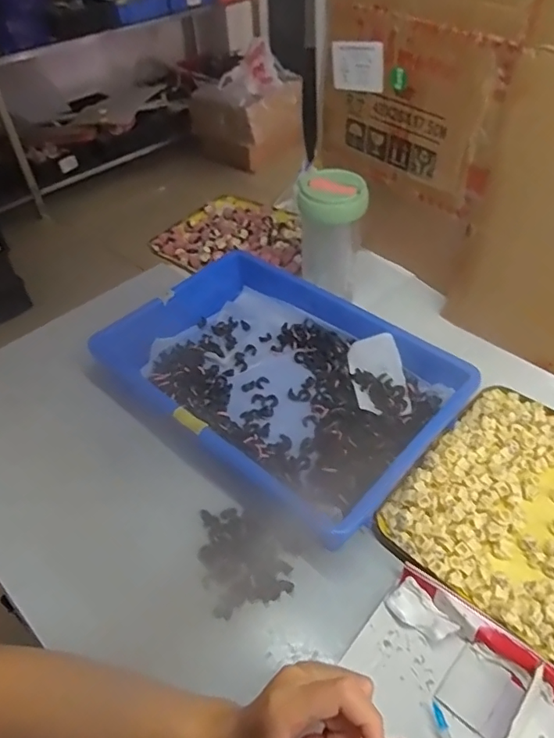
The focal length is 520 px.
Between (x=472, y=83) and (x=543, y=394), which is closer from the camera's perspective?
(x=472, y=83)

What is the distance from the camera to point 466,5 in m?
0.51

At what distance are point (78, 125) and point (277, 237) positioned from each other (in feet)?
6.89

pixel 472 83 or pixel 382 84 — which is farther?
pixel 382 84

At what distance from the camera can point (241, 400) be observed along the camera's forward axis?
595 mm

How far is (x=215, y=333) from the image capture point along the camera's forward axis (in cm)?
67.3

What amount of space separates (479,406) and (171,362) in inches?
14.09

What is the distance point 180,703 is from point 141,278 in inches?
22.59

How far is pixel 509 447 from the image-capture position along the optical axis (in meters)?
0.53

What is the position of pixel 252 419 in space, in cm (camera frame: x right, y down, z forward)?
(-2.6, 5.6, 57.3)

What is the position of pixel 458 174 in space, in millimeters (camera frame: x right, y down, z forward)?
(206, -220, 597)

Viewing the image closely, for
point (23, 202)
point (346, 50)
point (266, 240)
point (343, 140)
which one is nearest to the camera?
point (346, 50)

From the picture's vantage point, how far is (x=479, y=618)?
401 millimetres

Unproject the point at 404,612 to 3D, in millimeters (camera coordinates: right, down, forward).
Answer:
(106, 202, 424)

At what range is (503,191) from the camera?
0.57m

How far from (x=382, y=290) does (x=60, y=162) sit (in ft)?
7.13

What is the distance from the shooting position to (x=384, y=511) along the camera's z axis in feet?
1.58

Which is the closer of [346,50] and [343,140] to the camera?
[346,50]

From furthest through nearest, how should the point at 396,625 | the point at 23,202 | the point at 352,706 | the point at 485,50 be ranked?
the point at 23,202 > the point at 485,50 > the point at 396,625 > the point at 352,706

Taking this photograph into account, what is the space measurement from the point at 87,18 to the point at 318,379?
225.4 centimetres

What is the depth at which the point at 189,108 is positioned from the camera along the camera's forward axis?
266.0 centimetres

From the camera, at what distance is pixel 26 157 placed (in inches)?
90.48

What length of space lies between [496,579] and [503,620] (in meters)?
0.04
